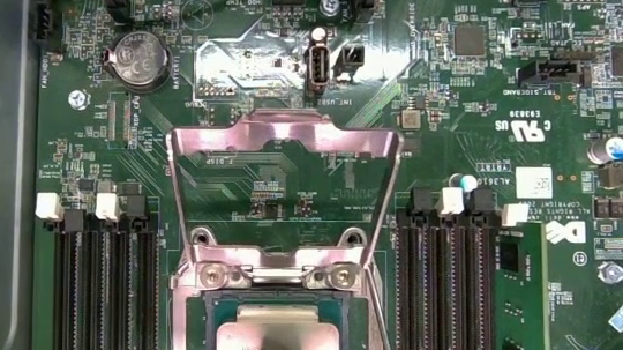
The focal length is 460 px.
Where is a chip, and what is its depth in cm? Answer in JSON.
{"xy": [467, 36], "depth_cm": 17.0}
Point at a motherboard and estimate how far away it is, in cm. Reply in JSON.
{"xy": [434, 128], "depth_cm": 16.8}
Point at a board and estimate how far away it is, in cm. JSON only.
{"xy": [447, 47], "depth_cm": 17.0}
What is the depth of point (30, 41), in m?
0.170
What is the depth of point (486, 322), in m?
0.159
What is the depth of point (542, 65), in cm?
15.9
